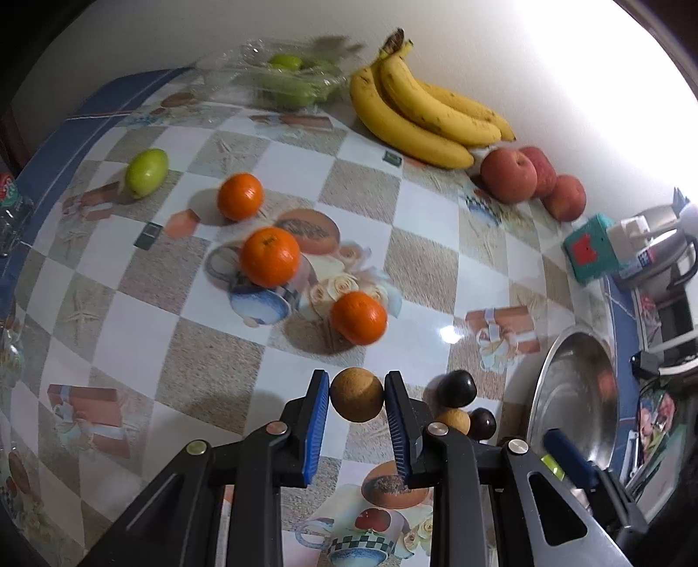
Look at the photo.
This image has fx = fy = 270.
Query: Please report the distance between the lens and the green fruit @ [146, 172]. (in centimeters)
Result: 15.0 cm
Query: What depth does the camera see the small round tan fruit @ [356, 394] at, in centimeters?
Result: 11.4 cm
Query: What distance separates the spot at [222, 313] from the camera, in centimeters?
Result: 16.6 cm
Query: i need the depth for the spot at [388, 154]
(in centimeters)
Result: 24.9 cm
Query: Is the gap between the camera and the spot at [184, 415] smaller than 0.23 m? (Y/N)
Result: Y
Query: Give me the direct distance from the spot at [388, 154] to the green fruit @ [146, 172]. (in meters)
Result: 0.236 m
